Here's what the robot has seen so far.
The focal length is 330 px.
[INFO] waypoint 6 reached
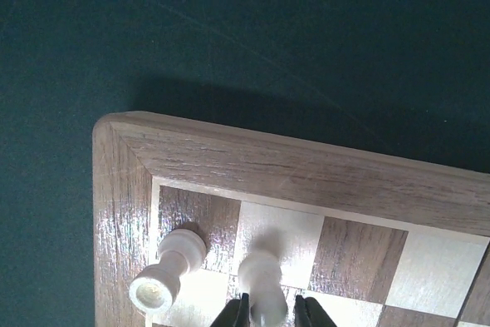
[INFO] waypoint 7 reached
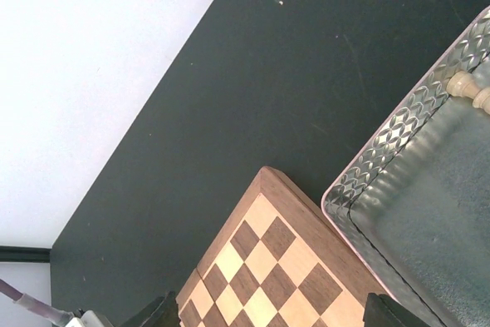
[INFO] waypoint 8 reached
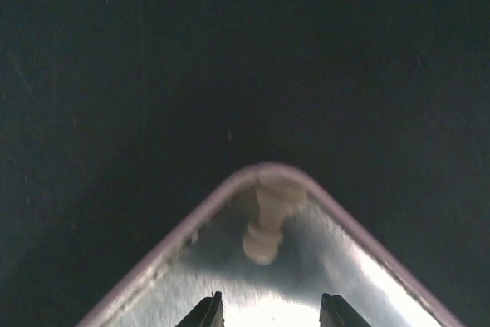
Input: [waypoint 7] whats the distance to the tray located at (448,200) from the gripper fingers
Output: approximately 7.4 in
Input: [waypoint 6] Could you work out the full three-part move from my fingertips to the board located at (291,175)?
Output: 0.3 in to the right; 1.2 in up; 1.3 in forward
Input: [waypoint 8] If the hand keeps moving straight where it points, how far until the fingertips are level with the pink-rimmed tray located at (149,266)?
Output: approximately 1.0 in
